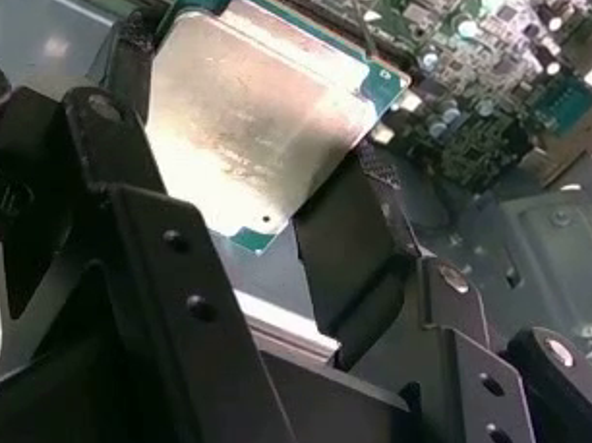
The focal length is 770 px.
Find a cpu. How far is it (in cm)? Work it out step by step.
Pixel: (260, 115)
Edges: (151, 62), (334, 167)
Size in pixels = √((334 − 151)² + (167 − 62)²) = 211 px
Physical size ≈ 4.2 cm
Distance from the camera = focal length × physical size / size in pixels = 770 × 4.2 / 211 = 15.3 cm
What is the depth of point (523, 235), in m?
0.313
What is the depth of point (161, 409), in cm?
7.0
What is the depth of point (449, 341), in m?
0.102
